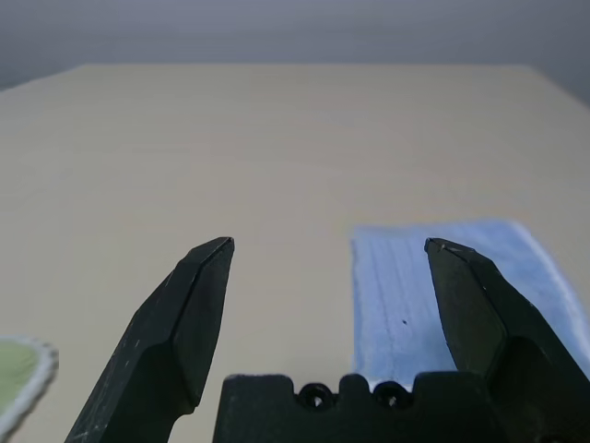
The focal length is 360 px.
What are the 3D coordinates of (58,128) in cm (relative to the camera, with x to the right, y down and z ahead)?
(-36.1, -14.5, 55.8)

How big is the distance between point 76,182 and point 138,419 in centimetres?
40.9

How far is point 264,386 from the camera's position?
67mm

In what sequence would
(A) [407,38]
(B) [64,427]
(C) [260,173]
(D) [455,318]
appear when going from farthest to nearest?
1. (A) [407,38]
2. (C) [260,173]
3. (B) [64,427]
4. (D) [455,318]

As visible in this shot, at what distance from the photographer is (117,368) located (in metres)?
0.071

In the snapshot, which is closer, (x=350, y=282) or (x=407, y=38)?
(x=350, y=282)

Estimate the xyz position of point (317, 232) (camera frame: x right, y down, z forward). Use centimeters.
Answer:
(2.3, 0.9, 32.6)

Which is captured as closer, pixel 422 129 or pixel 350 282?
pixel 350 282

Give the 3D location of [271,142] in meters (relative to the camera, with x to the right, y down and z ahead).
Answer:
(-0.027, -0.109, 0.499)

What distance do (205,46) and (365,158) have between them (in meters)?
0.583

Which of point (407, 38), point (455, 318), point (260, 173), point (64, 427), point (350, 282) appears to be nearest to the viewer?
point (455, 318)

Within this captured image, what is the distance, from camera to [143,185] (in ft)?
1.319

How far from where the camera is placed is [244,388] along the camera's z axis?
67 millimetres

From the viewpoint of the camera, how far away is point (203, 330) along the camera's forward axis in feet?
0.321

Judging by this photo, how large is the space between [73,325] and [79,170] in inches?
10.12

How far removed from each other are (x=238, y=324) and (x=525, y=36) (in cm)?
86.9

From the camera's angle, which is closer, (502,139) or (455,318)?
(455,318)

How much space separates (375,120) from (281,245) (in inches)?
13.36

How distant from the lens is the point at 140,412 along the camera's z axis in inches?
2.85

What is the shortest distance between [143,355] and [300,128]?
498 millimetres

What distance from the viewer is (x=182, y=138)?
511 millimetres

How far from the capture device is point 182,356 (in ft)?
0.273

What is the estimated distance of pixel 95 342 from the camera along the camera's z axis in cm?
23.0
